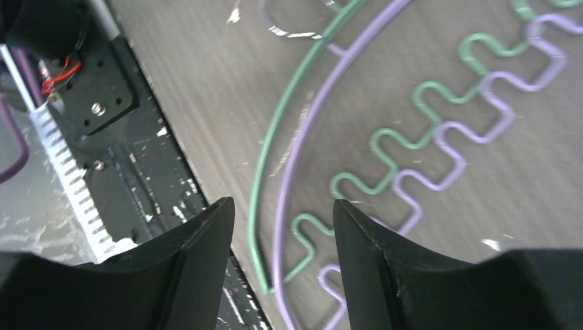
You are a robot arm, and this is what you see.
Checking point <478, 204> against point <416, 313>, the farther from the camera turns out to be point <478, 204>.
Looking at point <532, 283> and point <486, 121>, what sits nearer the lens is point <532, 283>.
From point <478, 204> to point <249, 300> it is 0.202 m.
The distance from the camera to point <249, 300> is 0.260 m.
